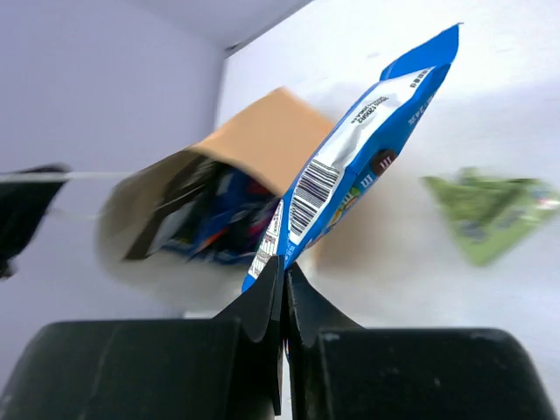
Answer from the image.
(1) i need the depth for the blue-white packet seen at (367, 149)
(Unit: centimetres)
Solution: That's 13.1 cm.
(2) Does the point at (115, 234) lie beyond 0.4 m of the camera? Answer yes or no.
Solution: No
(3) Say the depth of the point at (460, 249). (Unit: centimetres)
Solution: I'd say 32.9 cm.
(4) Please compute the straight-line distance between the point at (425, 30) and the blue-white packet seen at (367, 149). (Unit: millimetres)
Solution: roughly 358 mm
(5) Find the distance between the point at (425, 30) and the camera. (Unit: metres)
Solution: 0.401 m from the camera.
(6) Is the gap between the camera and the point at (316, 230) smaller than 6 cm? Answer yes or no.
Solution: No
